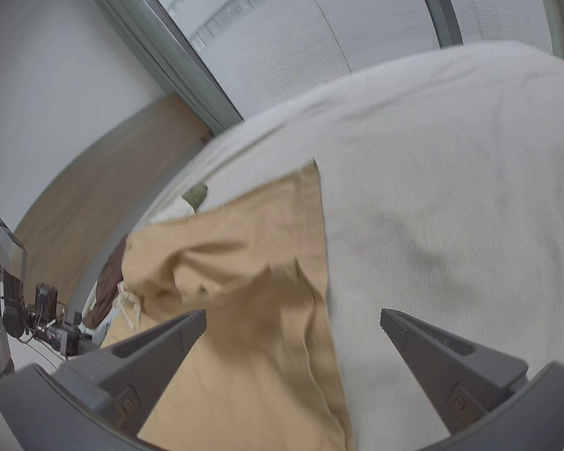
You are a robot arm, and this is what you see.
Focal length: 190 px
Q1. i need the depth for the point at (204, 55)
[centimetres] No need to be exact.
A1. Approx. 93 cm.

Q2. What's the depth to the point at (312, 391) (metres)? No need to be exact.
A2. Approx. 0.11 m.

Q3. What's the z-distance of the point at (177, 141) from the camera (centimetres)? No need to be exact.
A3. Approx. 107 cm.

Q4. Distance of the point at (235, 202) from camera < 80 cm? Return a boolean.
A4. True

